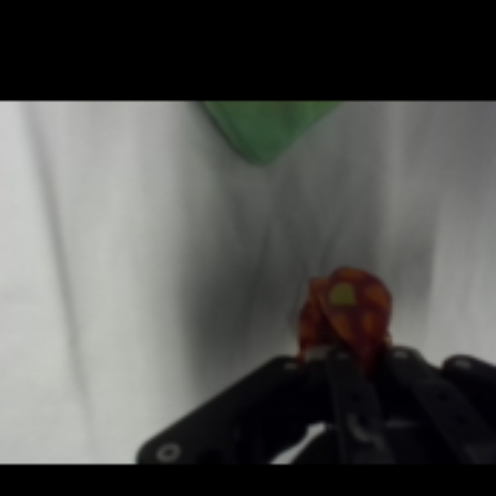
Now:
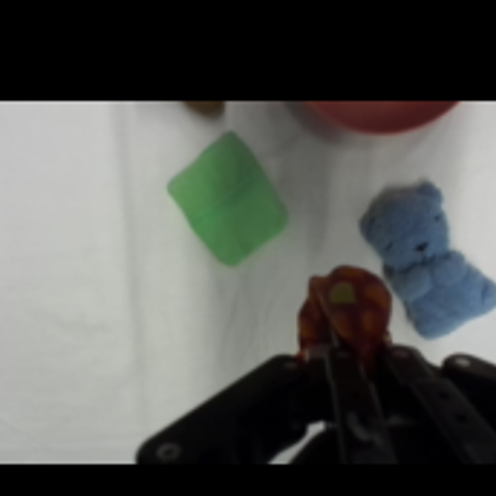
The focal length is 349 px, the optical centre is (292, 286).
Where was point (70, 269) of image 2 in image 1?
out of view
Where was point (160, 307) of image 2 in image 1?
[116, 246]
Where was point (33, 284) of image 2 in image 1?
out of view
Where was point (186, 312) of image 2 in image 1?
[167, 257]
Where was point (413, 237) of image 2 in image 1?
out of view
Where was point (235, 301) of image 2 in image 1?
[259, 231]
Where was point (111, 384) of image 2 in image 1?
[37, 397]
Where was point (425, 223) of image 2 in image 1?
out of view
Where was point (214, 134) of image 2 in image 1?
out of view
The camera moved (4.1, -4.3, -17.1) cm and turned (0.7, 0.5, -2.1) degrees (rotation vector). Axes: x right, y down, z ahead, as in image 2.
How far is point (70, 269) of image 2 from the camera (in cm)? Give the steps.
In image 1: out of view, so can't triangulate
Depth: about 34.0 cm
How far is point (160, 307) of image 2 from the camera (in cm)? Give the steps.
In image 1: (116, 246)
Lens distortion: small
Without the rotation = (116, 246) rotated by (-0.7, -0.5, 2.1) degrees = (114, 244)
Shift in y = 244 - 307 = -63 px
Pixels from centre = 244 - 286 = -42 px
Depth = (focal length * move down - pixels from centre * move ahead) / shift = (349 * (-4.3) - (-42) * (-17.1)) / (-63) = (-1500.7 - 718.2) / (-63) = -2218.9 / (-63) = 35.2 cm
